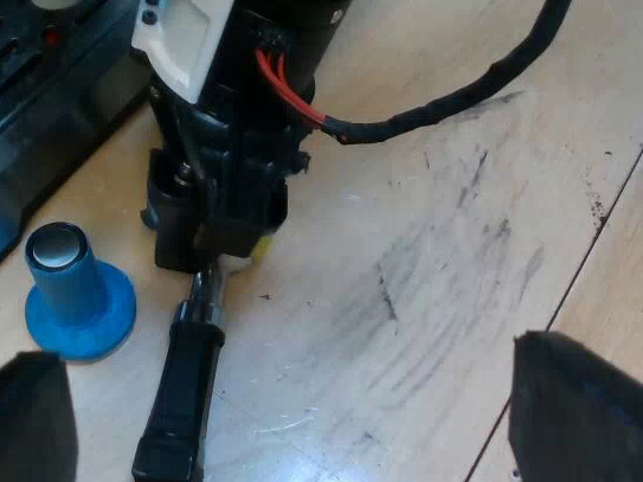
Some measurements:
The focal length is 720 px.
(1) Someone directly behind the camera, looking where it looks, wants to face the blue tamper. Should they turn left or right?
Solution: left
(2) Which way, left or right, is the wrong direction to pan the camera to centre the blue tamper?
Solution: right
